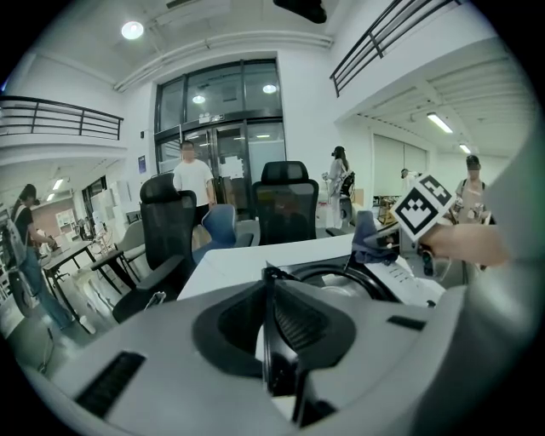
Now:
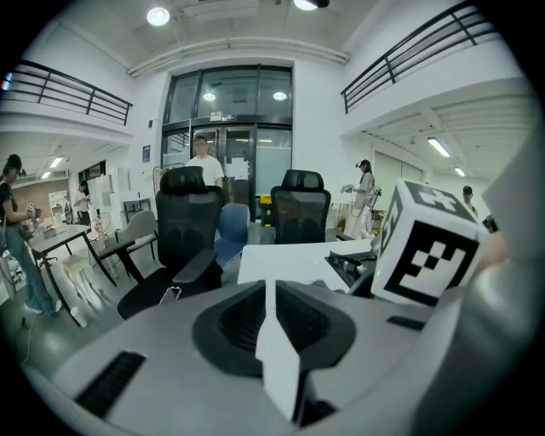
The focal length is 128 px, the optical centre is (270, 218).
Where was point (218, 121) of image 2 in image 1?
[207, 122]
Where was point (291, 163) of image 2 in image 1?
[285, 156]
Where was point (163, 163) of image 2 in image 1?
[160, 171]
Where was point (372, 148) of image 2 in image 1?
[370, 131]
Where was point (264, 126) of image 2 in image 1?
[254, 121]
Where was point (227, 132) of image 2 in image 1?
[218, 132]
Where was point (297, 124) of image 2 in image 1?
[287, 115]
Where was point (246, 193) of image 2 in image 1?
[244, 192]
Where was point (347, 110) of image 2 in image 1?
[338, 94]
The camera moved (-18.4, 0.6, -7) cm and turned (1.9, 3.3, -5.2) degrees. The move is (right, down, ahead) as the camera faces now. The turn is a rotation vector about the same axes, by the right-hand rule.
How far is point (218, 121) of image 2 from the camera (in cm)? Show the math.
In image 1: (207, 122)
Lens distortion: too large to triangulate
Estimated depth: about 259.9 cm
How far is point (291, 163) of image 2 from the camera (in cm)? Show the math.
In image 1: (285, 156)
Lens distortion: small
Corrected for the turn = (285, 156) rotated by (-1.9, -3.3, 5.2) degrees = (283, 163)
Disparity in x = 283 - 291 = -8 px, too small to triangulate
Estimated depth: about 304.9 cm
